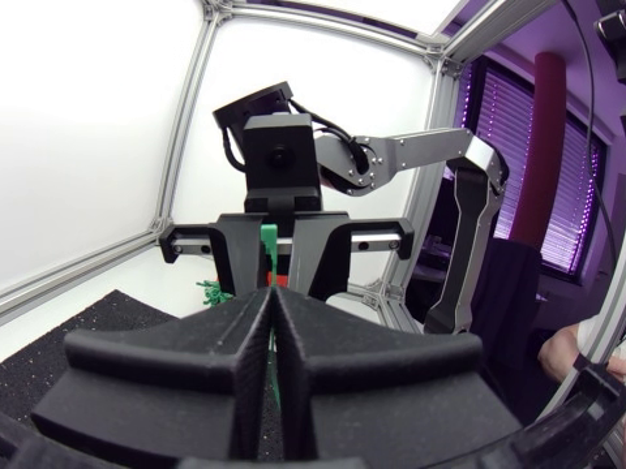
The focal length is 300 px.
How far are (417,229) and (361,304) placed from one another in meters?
0.265

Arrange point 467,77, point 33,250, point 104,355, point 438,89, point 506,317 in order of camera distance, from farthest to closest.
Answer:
point 467,77
point 506,317
point 438,89
point 33,250
point 104,355

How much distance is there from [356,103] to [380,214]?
0.323 meters

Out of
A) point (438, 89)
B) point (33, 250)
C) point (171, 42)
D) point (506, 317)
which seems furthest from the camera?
point (506, 317)

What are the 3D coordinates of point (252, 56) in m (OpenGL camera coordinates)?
(-0.164, 0.520, -0.740)

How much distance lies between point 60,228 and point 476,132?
9.578 ft

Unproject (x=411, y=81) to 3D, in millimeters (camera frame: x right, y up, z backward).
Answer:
(304, 439, -754)

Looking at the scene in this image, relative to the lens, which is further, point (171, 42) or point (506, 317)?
point (506, 317)

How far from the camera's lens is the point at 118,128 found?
20.50 inches

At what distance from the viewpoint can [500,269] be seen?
3.172 feet

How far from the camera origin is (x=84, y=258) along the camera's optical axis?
1.622ft

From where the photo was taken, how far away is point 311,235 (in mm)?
153

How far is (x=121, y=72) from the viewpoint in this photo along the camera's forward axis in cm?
45.6

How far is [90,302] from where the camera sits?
42.9 centimetres

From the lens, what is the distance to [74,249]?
0.482 m

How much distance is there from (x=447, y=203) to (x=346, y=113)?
4.253ft

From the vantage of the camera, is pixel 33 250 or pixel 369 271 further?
pixel 369 271

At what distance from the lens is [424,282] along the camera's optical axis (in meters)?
1.426

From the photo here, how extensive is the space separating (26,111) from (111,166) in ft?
0.941

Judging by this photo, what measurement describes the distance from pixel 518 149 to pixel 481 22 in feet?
8.760

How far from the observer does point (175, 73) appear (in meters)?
0.666

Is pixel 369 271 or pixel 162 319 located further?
pixel 369 271

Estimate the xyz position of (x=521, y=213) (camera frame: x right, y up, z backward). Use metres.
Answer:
(1.723, 0.135, -1.989)
